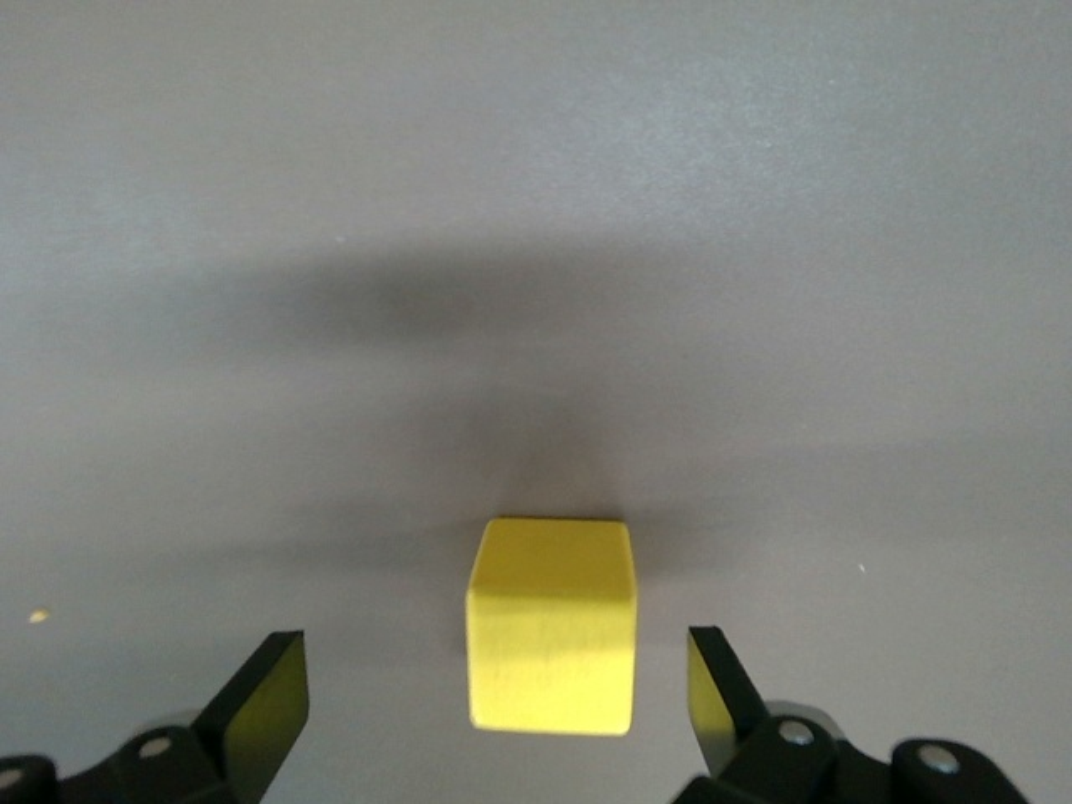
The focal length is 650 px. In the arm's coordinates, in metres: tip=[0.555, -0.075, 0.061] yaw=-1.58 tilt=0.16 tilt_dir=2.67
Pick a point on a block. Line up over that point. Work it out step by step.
Block: at (553, 625)
Where the gripper would land: (511, 572)
Error right in the image ≈ 0.013 m
Error up in the image ≈ -0.012 m
Image right, in the arm's axes = (cos(yaw), sin(yaw)) = (cos(-1.58), sin(-1.58)) = (-0.009, -1.000)
Image up, in the arm's axes = (-sin(yaw), cos(yaw)) = (1.000, -0.009)
Move = error right · image right + error up · image up = 0.013 · (-0.009, -1.000) + (-0.012) · (1.000, -0.009) = (-0.012, -0.013) m
Goal = tip + move = (0.555, -0.075) + (-0.012, -0.013) = (0.543, -0.088) m
Distance to move = √((-0.012)² + (-0.013)²) = 0.018 m
Lined up before the move (within 0.02 m)? 0.018 < 0.02, so yes
